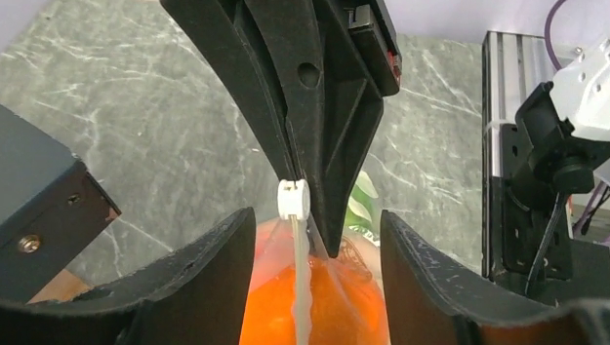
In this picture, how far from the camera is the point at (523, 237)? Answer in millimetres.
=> ~434 millimetres
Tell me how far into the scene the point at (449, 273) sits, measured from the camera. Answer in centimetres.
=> ~8.7 centimetres
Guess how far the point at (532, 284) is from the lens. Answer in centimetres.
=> ~40.5 centimetres
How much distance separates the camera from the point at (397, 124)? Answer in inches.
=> ~21.4 inches
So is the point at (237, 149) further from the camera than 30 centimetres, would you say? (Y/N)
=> Y
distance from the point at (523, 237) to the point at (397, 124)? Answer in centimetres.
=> ~20.6 centimetres
